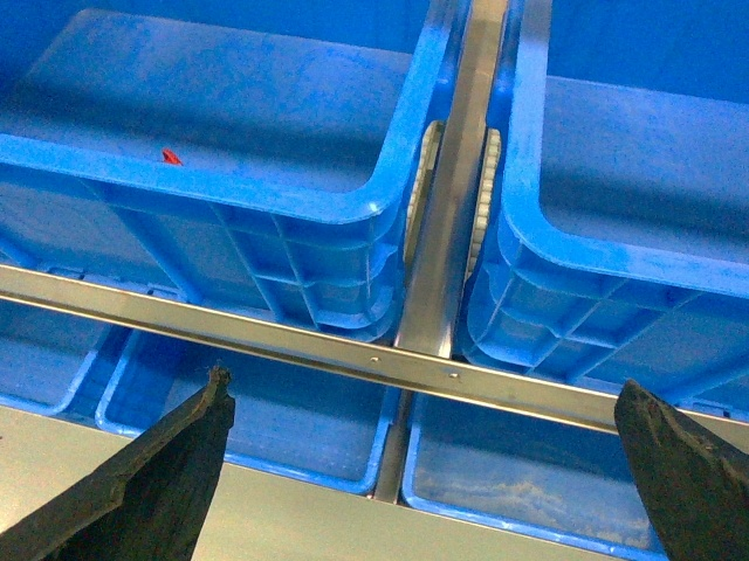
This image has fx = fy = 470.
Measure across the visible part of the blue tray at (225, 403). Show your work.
Actual size ≈ 41.5 cm
Endpoints: (114, 375), (383, 443)
Size in pixels = √((383 − 114)² + (443 − 375)²) = 277 px
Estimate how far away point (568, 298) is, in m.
0.21
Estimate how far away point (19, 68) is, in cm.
46.0
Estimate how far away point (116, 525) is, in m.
0.06
